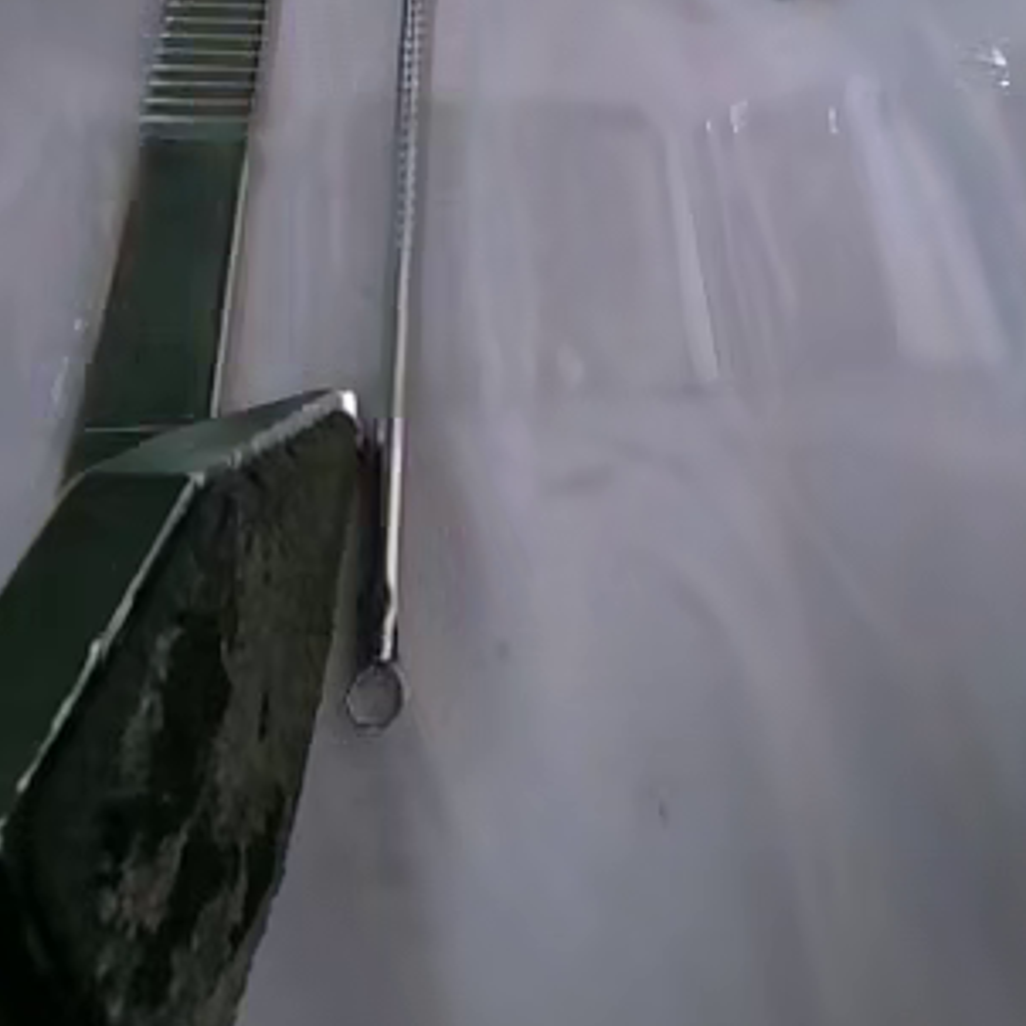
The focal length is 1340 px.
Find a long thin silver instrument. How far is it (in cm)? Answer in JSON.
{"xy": [164, 321], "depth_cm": 11.7}
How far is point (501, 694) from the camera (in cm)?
10.3
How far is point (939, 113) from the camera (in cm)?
13.2
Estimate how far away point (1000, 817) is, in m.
0.098
